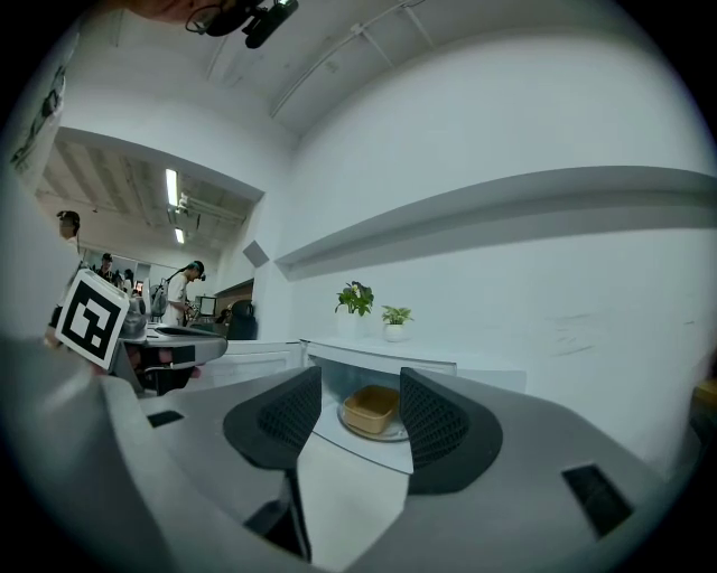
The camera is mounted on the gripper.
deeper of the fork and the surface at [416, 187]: not in this picture
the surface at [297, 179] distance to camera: 131.2 centimeters
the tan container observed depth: 41.0 centimeters
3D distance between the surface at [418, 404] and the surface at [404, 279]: 65.8 centimeters
